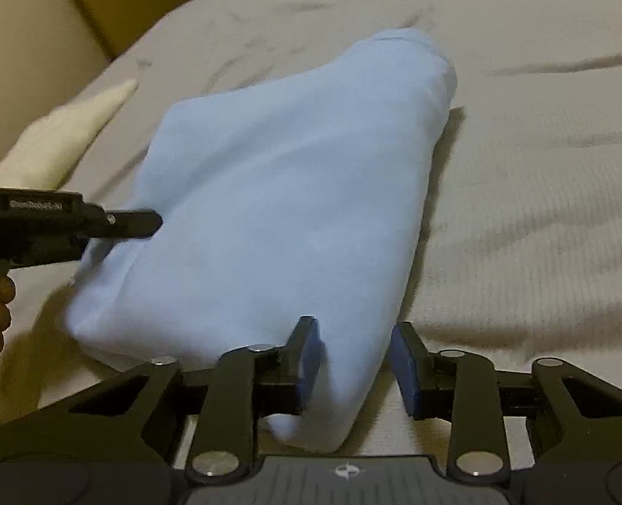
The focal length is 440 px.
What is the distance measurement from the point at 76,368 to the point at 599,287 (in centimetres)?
33.0

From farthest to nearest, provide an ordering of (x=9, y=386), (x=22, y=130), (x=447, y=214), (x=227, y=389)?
(x=22, y=130), (x=9, y=386), (x=447, y=214), (x=227, y=389)

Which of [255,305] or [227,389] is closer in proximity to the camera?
[227,389]

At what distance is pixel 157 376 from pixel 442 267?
0.513 ft

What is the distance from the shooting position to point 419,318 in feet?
0.653

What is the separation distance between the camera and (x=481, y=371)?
89 mm

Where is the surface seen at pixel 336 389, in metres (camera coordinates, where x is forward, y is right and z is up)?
(0.152, 0.008, -0.048)

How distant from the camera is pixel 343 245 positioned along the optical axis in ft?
0.625

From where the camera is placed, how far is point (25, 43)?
4.887 ft

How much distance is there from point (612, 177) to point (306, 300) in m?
0.182

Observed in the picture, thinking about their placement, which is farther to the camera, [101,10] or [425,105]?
[101,10]

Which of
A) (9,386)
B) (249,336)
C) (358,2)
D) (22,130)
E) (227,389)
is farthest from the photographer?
(22,130)

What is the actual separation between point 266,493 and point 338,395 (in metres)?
0.101

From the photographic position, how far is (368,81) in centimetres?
23.8

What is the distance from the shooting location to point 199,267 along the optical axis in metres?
0.199

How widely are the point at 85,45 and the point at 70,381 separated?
2.028 metres

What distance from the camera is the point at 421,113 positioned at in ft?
0.754

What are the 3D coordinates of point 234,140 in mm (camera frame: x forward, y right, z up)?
(248, -45, 64)

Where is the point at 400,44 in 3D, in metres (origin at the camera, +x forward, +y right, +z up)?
(0.254, 0.054, 0.131)

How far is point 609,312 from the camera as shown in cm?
16.0

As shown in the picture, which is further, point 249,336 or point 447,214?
point 447,214

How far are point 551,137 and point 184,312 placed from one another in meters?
0.240

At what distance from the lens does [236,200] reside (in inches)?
8.60
